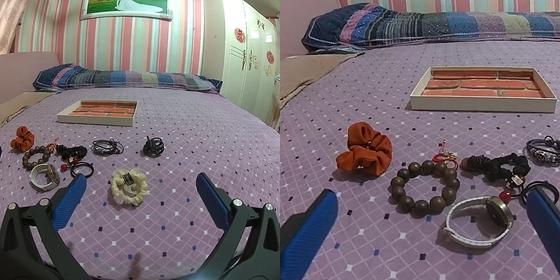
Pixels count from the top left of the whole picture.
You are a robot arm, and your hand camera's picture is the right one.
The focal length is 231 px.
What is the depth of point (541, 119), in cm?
44.8
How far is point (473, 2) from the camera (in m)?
1.743
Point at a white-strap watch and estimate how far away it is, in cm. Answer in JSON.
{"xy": [481, 222], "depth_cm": 25.8}
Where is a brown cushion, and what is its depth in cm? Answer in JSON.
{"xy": [281, 86], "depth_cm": 71.2}
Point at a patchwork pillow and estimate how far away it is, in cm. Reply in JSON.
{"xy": [460, 26], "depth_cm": 126.0}
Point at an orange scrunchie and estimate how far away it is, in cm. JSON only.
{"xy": [365, 154], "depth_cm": 31.6}
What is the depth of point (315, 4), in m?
1.422
